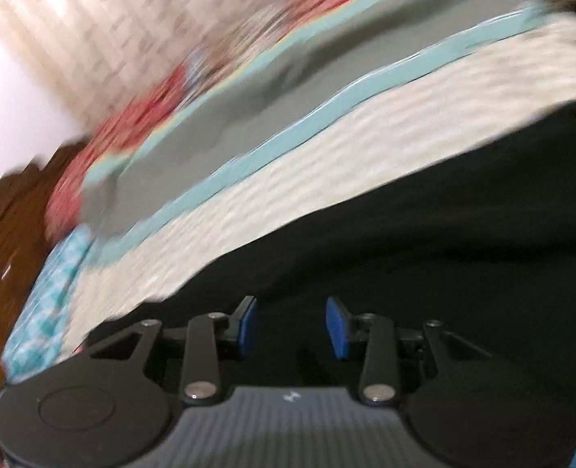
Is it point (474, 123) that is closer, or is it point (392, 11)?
point (474, 123)

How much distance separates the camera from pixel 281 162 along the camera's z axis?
1.327ft

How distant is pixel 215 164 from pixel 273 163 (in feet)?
0.728

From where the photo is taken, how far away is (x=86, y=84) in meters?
1.242

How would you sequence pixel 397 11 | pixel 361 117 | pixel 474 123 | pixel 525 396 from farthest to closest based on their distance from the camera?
pixel 397 11, pixel 361 117, pixel 474 123, pixel 525 396

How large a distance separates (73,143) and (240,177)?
1.411 meters

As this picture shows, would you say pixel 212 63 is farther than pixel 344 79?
Yes

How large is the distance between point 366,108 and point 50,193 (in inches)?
55.05

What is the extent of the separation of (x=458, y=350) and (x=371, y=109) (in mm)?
311

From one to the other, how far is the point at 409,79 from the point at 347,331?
1.106ft

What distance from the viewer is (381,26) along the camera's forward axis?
1.491ft

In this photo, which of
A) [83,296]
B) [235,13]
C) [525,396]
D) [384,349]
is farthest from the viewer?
[235,13]

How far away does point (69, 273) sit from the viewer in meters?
0.773

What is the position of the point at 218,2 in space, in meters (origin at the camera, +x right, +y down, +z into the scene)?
(-0.310, -1.010, 1.012)

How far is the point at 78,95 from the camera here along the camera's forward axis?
4.203 feet

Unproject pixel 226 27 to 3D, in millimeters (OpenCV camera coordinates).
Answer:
(-280, -920, 1104)

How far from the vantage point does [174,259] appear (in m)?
0.424

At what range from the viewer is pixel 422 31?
1.239ft

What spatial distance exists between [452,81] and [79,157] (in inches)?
56.74

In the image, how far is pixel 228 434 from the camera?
44mm

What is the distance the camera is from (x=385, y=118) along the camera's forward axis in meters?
0.292

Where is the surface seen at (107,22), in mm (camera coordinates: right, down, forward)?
(-898, -1038, 1016)

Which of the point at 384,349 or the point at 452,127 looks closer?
the point at 384,349
